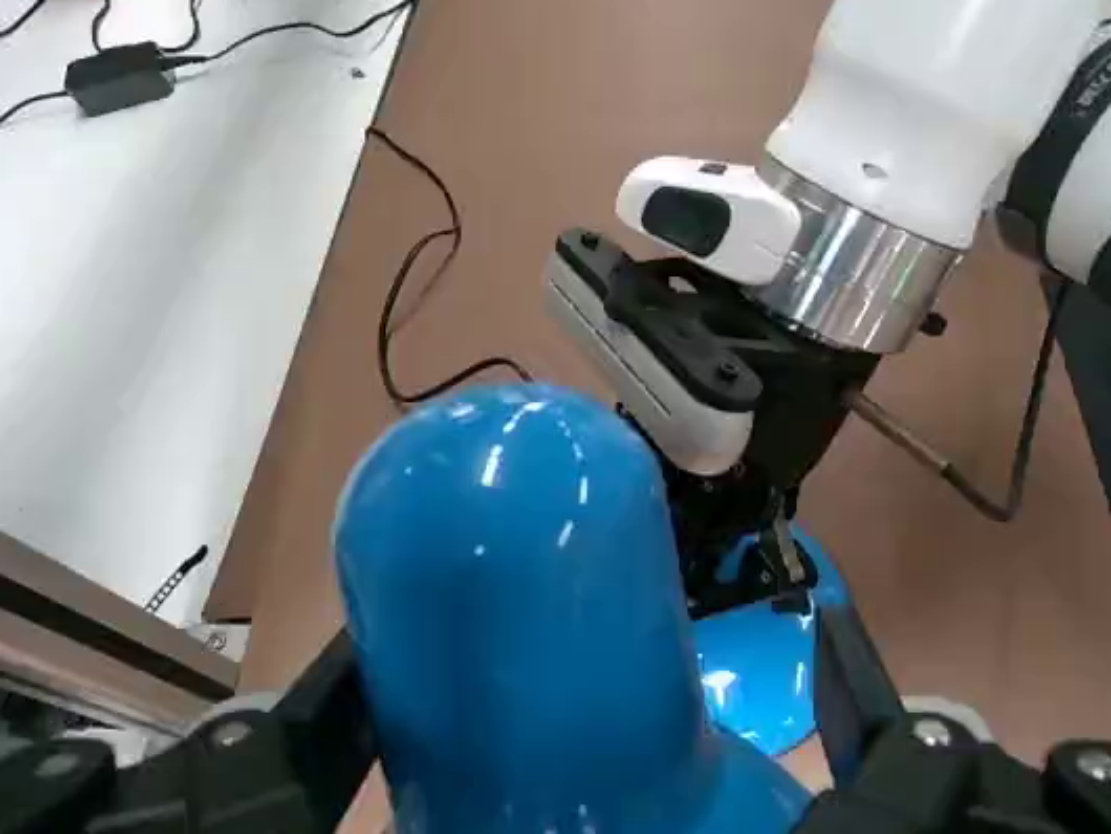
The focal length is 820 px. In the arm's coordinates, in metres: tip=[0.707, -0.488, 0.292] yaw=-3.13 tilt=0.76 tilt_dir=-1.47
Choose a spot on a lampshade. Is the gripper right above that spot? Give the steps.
Lampshade: pixel (518, 583)
Where the gripper would land: (614, 627)
Error right in the picture ≈ -0.005 m
Error up in the picture ≈ -0.011 m (as if seen from straight overhead; perspective puts the point's pixel above the landing spot)
Picture right, in the arm's axes = (cos(yaw), sin(yaw)) = (cos(-3.13), sin(-3.13)) = (-1.000, -0.012)
Picture up, in the arm's axes = (-sin(yaw), cos(yaw)) = (0.012, -1.000)
Move = error right * picture right + error up * picture up = -0.005 * (-1.000, -0.012) + (-0.011) * (0.012, -1.000) = (0.005, 0.011) m
New position = tip + move = (0.707, -0.488) + (0.005, 0.011) = (0.712, -0.477) m
Distance to move = sqrt(0.005^2 + 0.011^2) = 0.012 m
Lined up (within 0.02 m)? 0.012 < 0.02, so yes
